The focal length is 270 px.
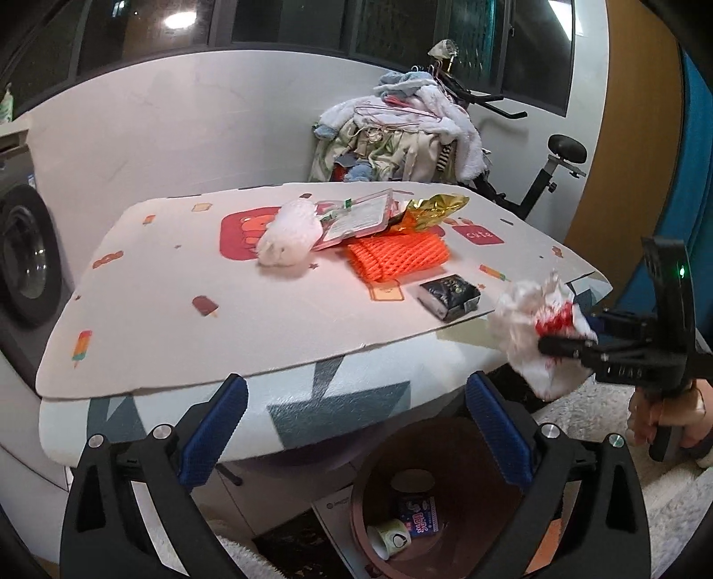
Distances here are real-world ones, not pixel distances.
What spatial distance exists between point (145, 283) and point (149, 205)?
1.082 ft

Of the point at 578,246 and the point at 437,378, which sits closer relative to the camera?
the point at 437,378

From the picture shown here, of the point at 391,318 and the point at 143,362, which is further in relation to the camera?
the point at 391,318

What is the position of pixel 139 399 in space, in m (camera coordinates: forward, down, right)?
(0.166, 0.087, -0.181)

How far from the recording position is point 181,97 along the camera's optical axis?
71.3 cm

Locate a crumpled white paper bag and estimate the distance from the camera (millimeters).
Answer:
(530,324), 199 millimeters

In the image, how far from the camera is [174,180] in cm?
91.2

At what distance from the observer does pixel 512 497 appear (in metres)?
0.295

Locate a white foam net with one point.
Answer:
(287, 235)

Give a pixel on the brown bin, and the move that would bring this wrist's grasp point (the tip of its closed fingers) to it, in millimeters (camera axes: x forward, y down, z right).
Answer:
(450, 450), offset (259, 226, 162)

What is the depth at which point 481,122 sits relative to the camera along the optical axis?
1324 millimetres

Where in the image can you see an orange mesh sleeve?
(396,258)

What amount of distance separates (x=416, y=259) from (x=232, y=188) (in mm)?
1112

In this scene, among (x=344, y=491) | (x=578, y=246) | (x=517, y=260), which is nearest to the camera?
(x=517, y=260)

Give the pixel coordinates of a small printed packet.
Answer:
(418,516)

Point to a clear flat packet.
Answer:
[361, 218]

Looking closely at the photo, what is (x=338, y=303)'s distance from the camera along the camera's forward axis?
0.290 m

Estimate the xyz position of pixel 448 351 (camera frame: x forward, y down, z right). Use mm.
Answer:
(256, 55, 93)

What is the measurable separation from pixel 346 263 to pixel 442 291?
0.128m

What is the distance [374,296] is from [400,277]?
56 millimetres

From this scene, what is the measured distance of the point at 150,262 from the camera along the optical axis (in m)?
0.309

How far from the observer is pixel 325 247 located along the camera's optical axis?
379mm

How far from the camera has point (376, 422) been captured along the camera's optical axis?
0.670 ft
